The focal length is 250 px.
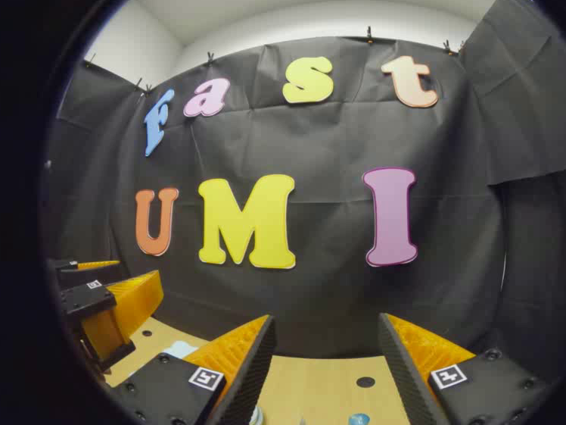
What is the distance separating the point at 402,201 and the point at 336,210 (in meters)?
0.206

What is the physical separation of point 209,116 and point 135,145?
0.537m

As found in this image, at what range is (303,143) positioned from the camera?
0.816 metres

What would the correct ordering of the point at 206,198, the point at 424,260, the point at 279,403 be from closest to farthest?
the point at 279,403
the point at 424,260
the point at 206,198

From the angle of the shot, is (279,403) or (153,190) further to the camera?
(153,190)

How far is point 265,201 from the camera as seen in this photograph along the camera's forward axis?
82.6cm

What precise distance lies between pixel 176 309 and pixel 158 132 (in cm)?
95.5

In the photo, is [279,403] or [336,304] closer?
[279,403]

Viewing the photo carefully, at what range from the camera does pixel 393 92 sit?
75.4 cm

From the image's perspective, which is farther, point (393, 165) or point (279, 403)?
point (393, 165)

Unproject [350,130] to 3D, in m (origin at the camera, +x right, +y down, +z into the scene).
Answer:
(0.218, -0.317, 0.778)

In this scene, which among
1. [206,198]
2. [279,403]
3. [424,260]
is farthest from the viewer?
[206,198]

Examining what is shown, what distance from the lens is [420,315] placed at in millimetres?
655

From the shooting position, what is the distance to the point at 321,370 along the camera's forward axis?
0.667m

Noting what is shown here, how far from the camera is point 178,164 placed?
39.63 inches

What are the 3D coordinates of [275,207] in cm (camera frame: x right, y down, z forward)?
(-2.3, -2.1, 81.2)

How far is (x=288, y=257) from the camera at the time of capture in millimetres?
781

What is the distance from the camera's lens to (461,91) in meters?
0.686

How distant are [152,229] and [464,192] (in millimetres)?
1248

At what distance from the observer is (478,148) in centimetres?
67.1

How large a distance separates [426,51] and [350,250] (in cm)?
103.3

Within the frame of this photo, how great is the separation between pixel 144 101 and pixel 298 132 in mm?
1100

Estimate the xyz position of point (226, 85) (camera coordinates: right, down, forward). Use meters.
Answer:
(-0.278, -0.655, 0.984)
